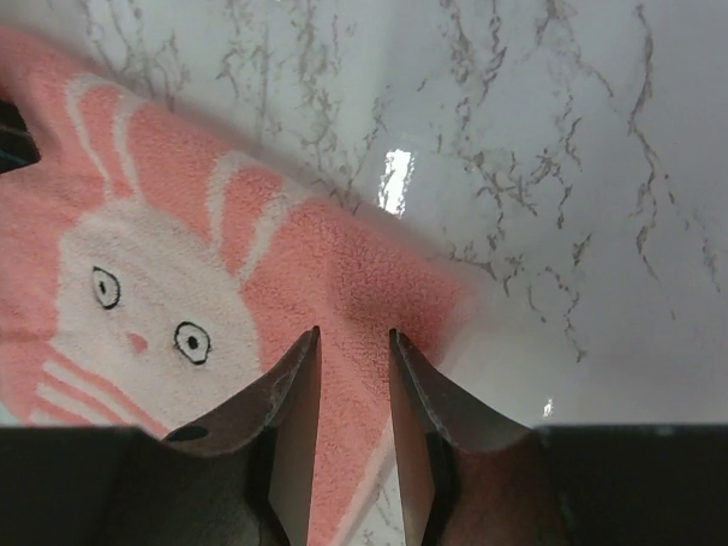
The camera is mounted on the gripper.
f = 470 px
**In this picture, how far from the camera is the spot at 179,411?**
roughly 22.2cm

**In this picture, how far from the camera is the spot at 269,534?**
roughly 6.6cm

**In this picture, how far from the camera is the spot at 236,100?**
roughly 17.2cm

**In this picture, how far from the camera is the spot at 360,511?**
roughly 20.1cm

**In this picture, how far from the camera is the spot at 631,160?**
roughly 12.6cm

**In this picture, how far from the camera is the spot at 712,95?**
roughly 11.5cm

